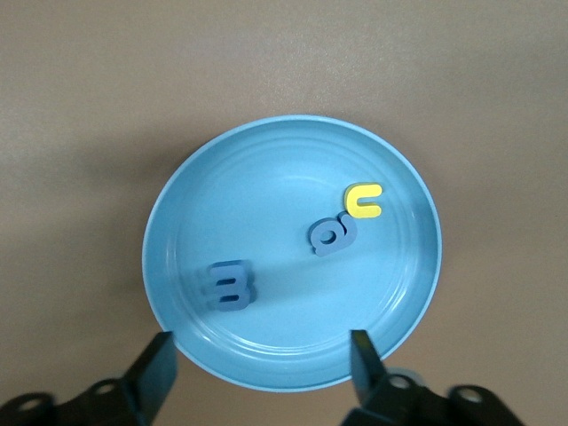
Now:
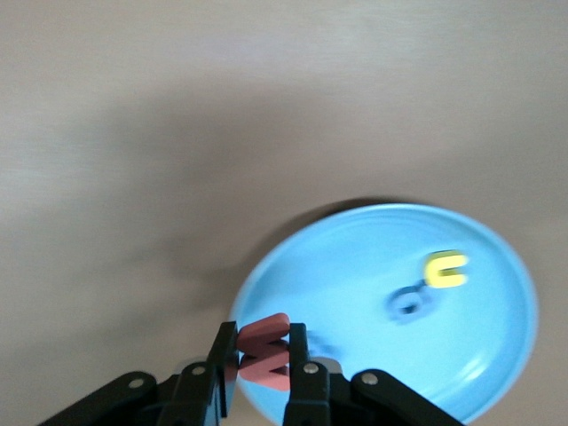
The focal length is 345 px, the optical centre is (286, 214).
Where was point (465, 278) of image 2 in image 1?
[382, 208]
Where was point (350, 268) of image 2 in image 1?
[273, 193]
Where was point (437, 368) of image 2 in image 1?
[359, 305]
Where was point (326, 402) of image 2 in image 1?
on the gripper
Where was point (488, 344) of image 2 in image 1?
[404, 277]
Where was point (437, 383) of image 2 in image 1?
[359, 321]
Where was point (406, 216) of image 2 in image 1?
[325, 137]
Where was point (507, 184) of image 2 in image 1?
[418, 117]
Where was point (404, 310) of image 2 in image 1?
[326, 241]
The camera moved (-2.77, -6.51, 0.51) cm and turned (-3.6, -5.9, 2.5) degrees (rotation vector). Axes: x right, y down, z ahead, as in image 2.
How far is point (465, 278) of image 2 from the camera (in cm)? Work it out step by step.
Match in image 1: (382, 208)
Lens distortion: small
Without the rotation = (382, 208) rotated by (3.6, 5.9, -2.5) degrees = (421, 181)
Shift in y = 181 - 278 = -97 px
Pixels from centre = 181 - 214 = -33 px
Depth = (focal length × move down - pixels from centre × move ahead) / shift = (345 × (-6.51) - (-33) × 0.51) / (-97) = (-2245.95 - (-16.83)) / (-97) = -2229.12 / (-97) = 23.0 cm
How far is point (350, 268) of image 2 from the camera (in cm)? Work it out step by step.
Match in image 1: (273, 193)
Lens distortion: small
Without the rotation = (273, 193) rotated by (3.6, 5.9, -2.5) degrees = (307, 171)
Shift in y = 171 - 268 = -97 px
Pixels from centre = 171 - 214 = -43 px
Depth = (focal length × move down - pixels from centre × move ahead) / shift = (345 × (-6.51) - (-43) × 0.51) / (-97) = (-2245.95 - (-21.93)) / (-97) = -2224.02 / (-97) = 22.9 cm
